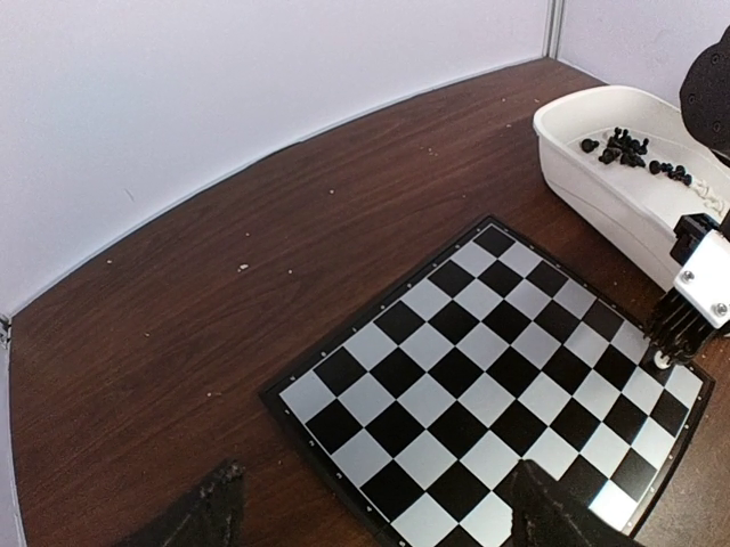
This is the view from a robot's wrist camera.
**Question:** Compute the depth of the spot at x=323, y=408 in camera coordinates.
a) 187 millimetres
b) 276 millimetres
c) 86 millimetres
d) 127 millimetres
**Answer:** b

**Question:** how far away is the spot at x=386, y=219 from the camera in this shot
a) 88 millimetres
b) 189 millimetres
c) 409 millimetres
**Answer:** c

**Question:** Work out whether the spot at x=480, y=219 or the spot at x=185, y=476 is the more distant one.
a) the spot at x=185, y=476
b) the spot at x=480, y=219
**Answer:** b

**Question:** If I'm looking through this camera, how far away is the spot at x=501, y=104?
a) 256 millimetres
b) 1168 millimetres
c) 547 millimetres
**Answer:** c

